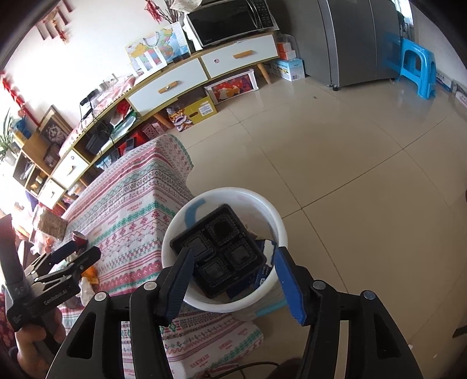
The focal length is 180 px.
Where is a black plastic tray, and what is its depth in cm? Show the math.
Position in the image: (226, 252)
Opposite edges: (197, 221), (239, 281)
Span in pixels = sqrt((239 - 197)^2 + (281 - 221)^2) = 73 px
Physical span ≈ 11.4 cm
Distance from the camera = focal length * physical span / span in pixels = 180 * 11.4 / 73 = 28.1 cm
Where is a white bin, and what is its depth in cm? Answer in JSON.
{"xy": [252, 208], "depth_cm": 29.2}
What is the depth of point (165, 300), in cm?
6.8
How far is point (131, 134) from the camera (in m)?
1.017
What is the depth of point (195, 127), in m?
0.993
